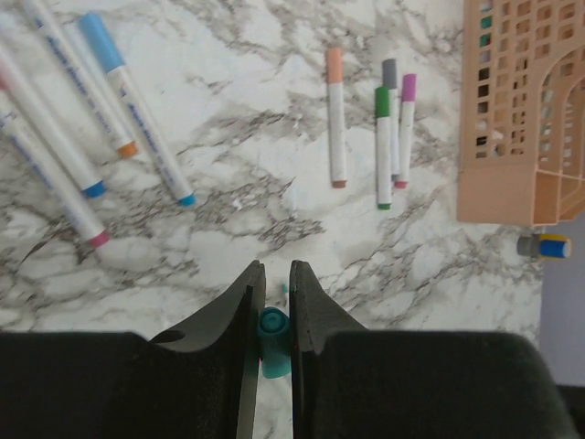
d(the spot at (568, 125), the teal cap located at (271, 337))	583mm.
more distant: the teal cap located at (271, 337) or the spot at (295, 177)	The spot at (295, 177).
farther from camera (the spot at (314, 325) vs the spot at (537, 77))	The spot at (537, 77).
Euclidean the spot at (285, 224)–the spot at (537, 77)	332mm.
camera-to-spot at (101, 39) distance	203mm.
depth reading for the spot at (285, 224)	301mm.
